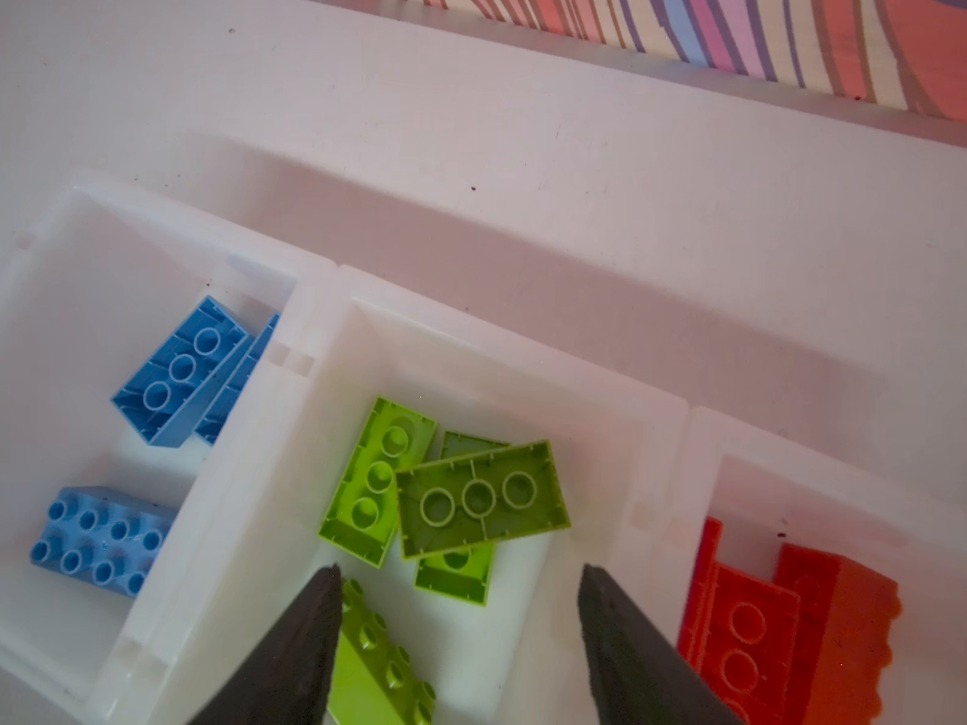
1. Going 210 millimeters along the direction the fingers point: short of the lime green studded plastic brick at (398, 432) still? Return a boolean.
False
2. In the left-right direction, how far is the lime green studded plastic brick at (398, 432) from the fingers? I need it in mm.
left by 24
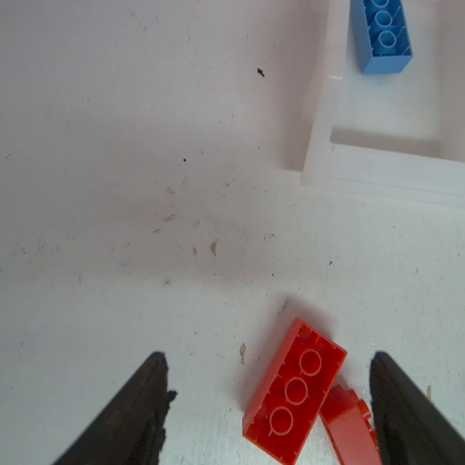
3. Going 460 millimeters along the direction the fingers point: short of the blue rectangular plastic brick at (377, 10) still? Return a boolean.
False
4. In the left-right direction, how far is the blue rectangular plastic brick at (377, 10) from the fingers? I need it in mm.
right by 84
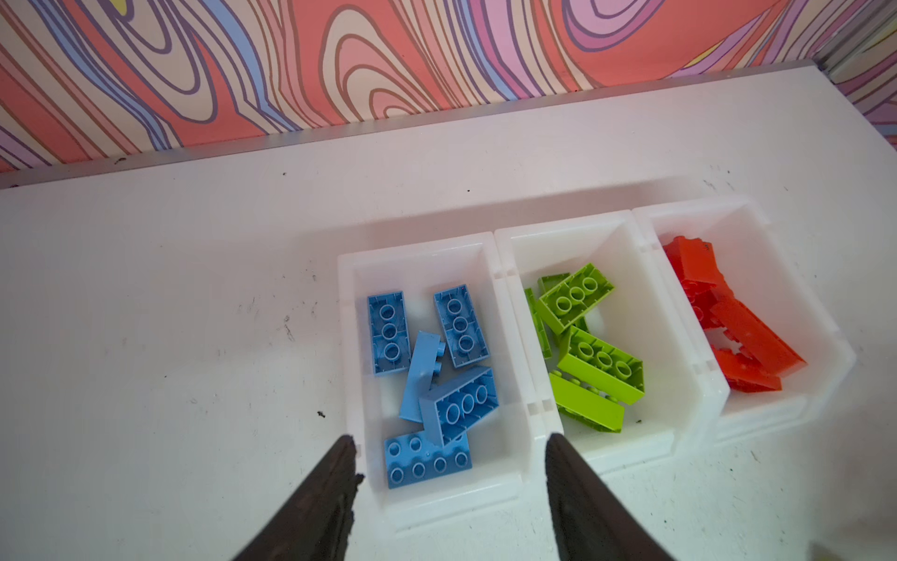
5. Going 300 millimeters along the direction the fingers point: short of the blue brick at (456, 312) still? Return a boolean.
False
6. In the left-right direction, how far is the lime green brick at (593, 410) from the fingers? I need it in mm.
right by 113
